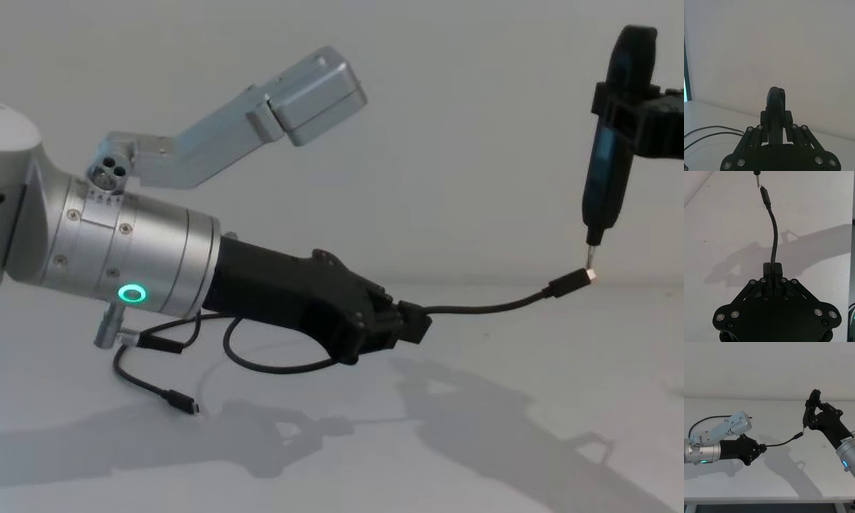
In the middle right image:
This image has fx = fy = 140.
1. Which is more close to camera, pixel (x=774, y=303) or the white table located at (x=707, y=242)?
Pixel (x=774, y=303)
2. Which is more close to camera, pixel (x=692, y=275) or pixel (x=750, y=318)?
Pixel (x=750, y=318)
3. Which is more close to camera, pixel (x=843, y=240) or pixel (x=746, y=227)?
Pixel (x=843, y=240)
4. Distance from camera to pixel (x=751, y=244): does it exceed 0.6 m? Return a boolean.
False
